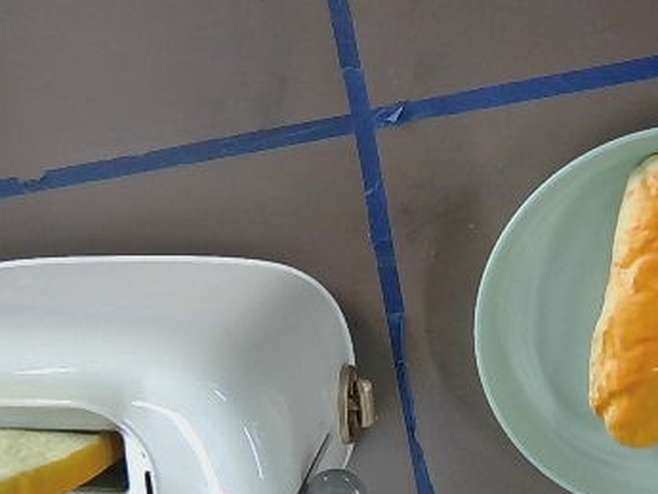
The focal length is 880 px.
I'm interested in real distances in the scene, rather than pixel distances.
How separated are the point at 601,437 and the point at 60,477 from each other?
27.8 centimetres

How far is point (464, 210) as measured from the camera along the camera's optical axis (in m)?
0.447

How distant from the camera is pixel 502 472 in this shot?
0.474m

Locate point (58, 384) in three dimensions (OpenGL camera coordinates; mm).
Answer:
(-100, -51, -329)

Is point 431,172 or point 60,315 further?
point 431,172

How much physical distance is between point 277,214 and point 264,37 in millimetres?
90

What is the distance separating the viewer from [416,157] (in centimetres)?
44.6

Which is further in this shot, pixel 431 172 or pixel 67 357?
pixel 431 172

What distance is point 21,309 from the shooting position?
0.382 metres

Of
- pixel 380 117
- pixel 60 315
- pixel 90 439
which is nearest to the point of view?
pixel 90 439

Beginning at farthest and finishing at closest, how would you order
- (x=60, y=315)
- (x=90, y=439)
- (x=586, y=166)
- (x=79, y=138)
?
(x=79, y=138), (x=586, y=166), (x=60, y=315), (x=90, y=439)

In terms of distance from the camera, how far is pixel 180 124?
0.465m

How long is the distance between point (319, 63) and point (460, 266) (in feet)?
0.409

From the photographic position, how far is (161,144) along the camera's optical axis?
469mm

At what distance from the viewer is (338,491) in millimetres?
337

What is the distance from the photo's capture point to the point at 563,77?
1.391 feet

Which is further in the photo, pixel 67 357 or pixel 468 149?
pixel 468 149

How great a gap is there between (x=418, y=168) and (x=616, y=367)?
5.42 inches

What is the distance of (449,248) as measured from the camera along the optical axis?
45.3 centimetres

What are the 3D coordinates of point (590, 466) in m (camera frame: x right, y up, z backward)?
(0.137, -0.115, -0.451)

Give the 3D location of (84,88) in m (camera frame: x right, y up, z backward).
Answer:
(-0.127, 0.082, -0.470)

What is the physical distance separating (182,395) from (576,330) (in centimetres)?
21.9

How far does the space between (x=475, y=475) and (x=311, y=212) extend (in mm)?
171
